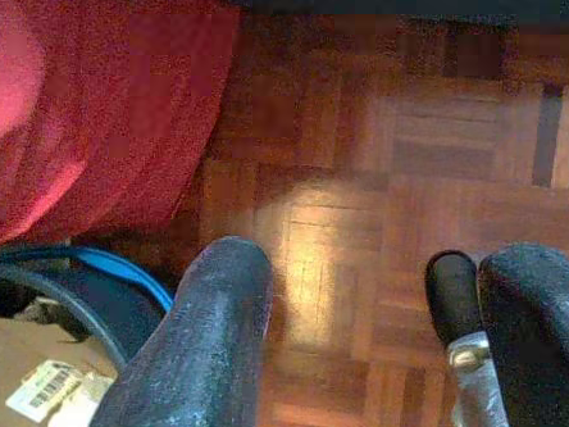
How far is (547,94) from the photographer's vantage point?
2.021 feet

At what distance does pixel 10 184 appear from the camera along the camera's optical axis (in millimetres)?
395

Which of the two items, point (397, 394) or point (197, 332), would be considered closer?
point (197, 332)

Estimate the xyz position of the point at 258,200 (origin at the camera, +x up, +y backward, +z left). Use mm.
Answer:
(16, -695, 35)

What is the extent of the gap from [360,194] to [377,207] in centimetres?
2.7

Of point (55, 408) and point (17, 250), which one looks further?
point (55, 408)

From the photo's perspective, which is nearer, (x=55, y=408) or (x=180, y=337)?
(x=180, y=337)

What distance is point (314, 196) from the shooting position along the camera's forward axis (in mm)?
680

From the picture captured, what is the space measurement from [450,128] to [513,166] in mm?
91

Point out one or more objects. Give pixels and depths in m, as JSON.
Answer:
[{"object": "dark bin", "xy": [1, 369], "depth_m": 0.545}]

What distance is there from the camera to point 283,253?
0.692 m

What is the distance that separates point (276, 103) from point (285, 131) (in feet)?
0.124

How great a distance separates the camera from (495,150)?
63.1 centimetres

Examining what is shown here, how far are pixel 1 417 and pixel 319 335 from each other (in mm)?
364

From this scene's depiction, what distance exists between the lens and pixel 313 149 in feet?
2.224

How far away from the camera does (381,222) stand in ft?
2.174

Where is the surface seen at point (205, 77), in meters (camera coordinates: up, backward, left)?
(0.158, -0.625, 0.092)

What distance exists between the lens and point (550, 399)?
6.7 cm
